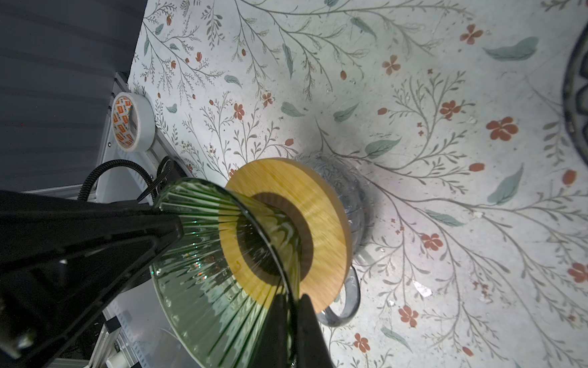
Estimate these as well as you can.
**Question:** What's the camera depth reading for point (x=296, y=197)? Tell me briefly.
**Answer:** Maybe 13.5 cm.

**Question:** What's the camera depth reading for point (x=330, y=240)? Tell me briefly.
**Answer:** Maybe 13.0 cm.

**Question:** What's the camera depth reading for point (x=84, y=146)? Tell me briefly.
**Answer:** Maybe 47.3 cm.

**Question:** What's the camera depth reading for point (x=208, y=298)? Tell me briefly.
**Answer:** Maybe 15.5 cm.

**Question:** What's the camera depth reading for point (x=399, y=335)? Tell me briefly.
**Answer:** Maybe 22.5 cm.

